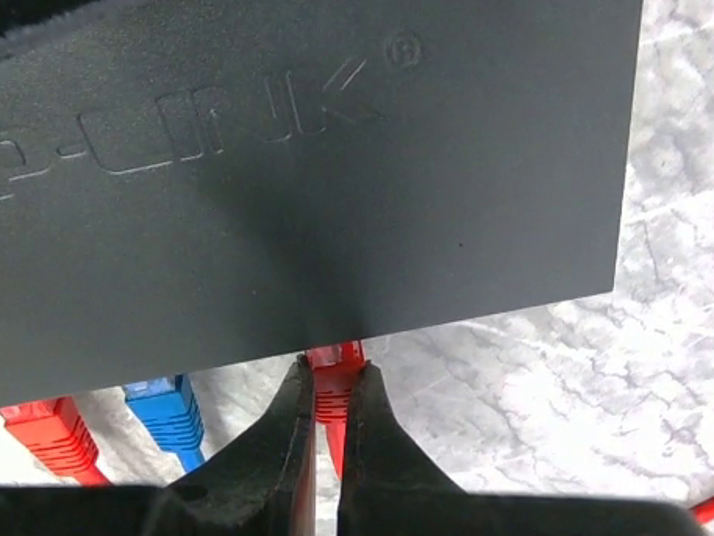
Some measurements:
Now determine: point column 597, row 519 or point column 536, row 205, which is farther from the camera? Answer: Point column 536, row 205.
i need the depth for point column 696, row 533 Answer: Around 3.2 cm.
So how far away from us is point column 438, row 372 in this picture? Answer: Around 16.4 cm.
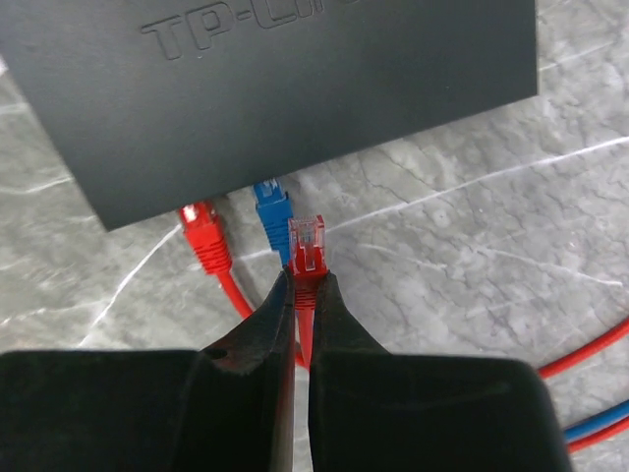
Now determine: point column 76, row 106 or point column 81, row 235, which is farther from the camera? Answer: Point column 81, row 235.
i need the depth for point column 200, row 324 Answer: Around 18.5 cm.
So how far away from us is point column 125, row 277 in this picture? Answer: Around 17.0 cm.
